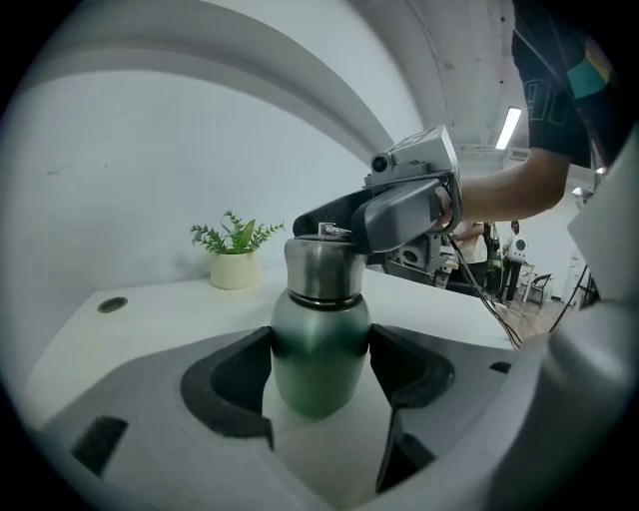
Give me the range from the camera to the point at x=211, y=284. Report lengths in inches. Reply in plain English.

Along the camera's viewing axis, the point at x=211, y=284 is 12.0 in out.

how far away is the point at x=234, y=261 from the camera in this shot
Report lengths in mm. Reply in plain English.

The point at x=234, y=261 has a depth from the camera of 295 mm.

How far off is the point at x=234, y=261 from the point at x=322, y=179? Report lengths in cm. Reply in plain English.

A straight line from the point at x=322, y=179 to the point at x=234, y=261 would be 49.5 cm long.

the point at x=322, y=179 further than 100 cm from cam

no

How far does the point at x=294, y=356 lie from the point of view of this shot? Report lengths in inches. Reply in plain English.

The point at x=294, y=356 lies at roughly 2.8 in from the camera.

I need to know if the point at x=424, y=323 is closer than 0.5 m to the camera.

yes

